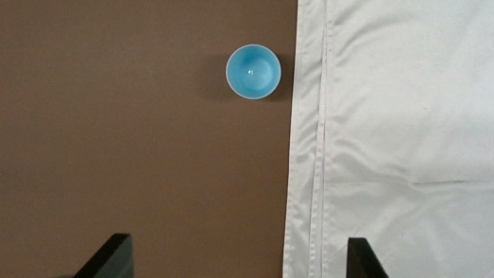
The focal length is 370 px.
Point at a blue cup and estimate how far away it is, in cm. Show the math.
Location: (253, 71)
Edges: (254, 44), (254, 99)
Apparent size = 99 - 44 = 55 px
Real size: about 8.3 cm
Depth = focal length * real size / apparent size = 370 * 8.3 / 55 = 55.8 cm
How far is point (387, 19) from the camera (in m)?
0.579
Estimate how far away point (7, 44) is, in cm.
59.9
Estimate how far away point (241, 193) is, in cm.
60.9
